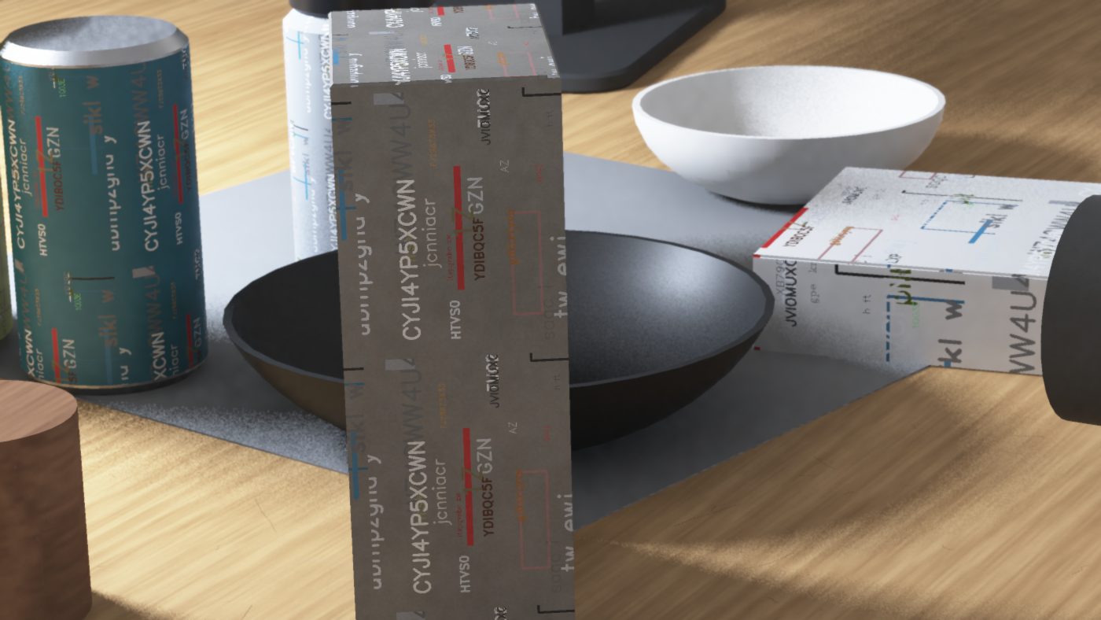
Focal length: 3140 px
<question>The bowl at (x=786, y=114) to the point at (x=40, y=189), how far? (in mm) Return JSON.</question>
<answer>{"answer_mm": 417}</answer>
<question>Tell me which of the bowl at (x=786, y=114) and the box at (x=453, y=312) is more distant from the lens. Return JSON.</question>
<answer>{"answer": "bowl"}</answer>
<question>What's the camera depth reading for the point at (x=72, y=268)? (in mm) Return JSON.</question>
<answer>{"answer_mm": 1072}</answer>
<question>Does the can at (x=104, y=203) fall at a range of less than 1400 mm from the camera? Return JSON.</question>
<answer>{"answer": true}</answer>
